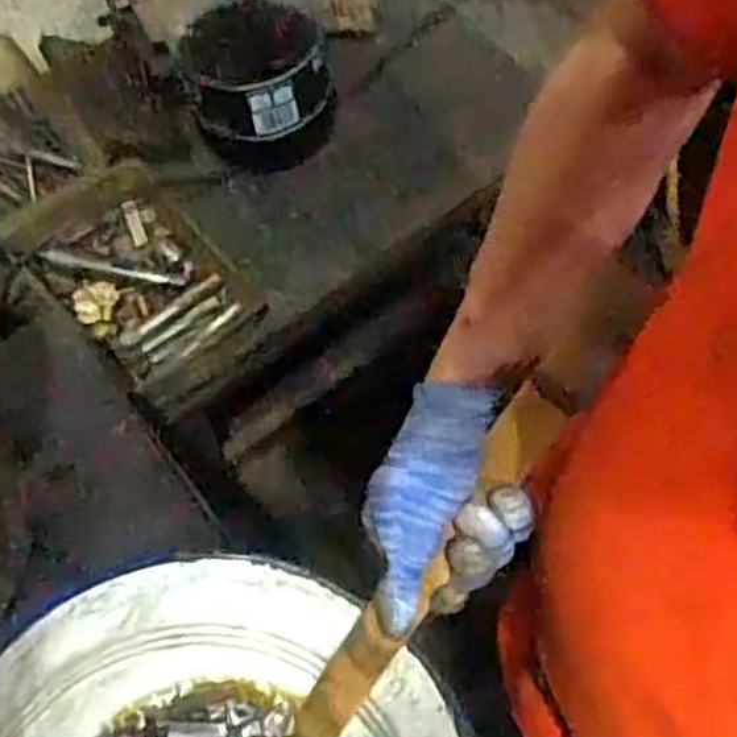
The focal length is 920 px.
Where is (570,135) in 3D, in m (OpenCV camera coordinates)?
(0.097, -0.112, 0.436)

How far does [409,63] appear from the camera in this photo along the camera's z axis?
131.6 centimetres

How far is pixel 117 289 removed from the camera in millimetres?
1059

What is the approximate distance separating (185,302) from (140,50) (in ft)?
1.20

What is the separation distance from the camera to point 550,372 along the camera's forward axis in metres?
0.43

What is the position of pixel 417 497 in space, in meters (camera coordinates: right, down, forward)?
(0.024, 0.061, 0.437)

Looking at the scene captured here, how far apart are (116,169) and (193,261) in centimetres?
14.0

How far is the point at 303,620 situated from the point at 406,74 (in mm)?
965

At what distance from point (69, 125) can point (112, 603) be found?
80.2 cm

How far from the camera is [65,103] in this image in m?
1.15

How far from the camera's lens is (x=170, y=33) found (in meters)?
1.20

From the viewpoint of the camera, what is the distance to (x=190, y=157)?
3.659 feet

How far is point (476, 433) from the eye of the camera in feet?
1.46

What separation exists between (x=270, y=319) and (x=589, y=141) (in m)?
0.68

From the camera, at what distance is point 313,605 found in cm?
52.7

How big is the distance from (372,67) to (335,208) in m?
0.26

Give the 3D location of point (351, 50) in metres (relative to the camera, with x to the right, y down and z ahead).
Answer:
(-0.020, -0.426, 1.246)

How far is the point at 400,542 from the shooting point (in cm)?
43.7
